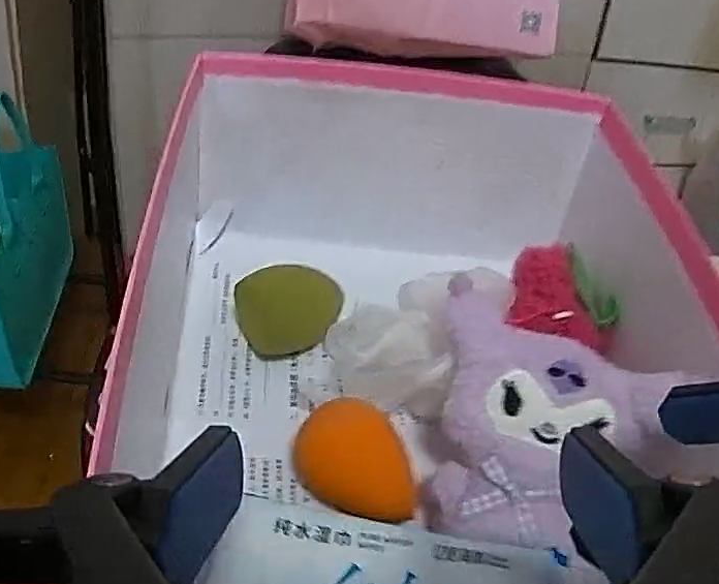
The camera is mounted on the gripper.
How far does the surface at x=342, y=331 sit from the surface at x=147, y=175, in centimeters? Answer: 84.5 cm
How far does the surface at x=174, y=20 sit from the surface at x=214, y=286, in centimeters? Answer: 69.1 cm
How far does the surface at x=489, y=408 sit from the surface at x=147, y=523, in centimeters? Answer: 18.5 cm
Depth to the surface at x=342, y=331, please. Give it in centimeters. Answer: 32.4 cm
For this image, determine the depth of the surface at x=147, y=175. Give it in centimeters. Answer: 109.0 cm
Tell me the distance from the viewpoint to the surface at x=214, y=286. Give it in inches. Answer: 14.7 in
